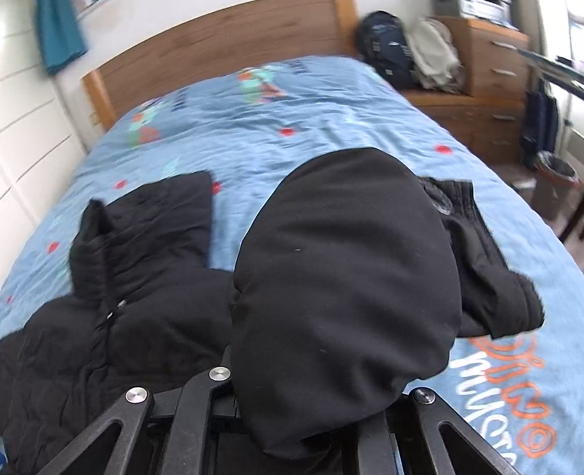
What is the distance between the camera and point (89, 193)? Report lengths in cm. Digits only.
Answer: 75.4
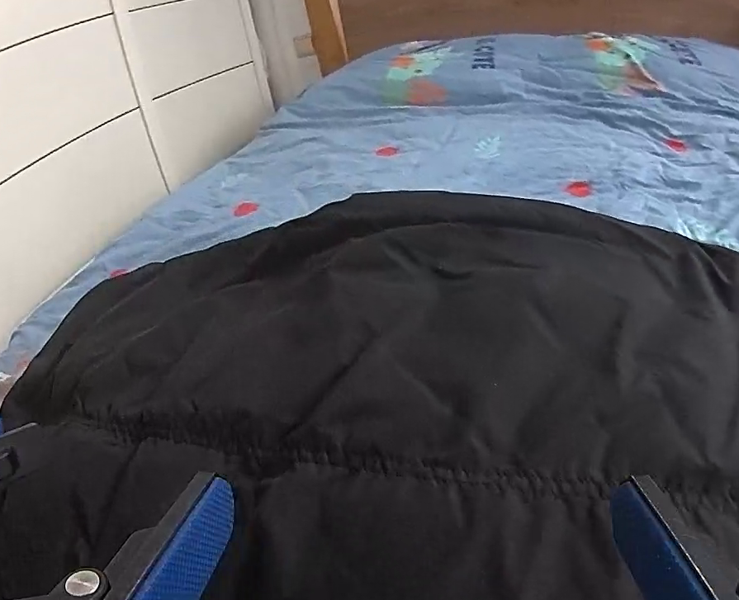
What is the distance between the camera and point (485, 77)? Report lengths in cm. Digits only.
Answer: 117.2
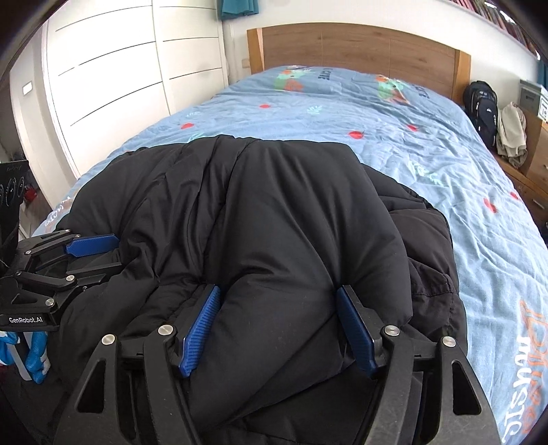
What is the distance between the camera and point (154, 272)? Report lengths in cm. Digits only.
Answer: 11.3
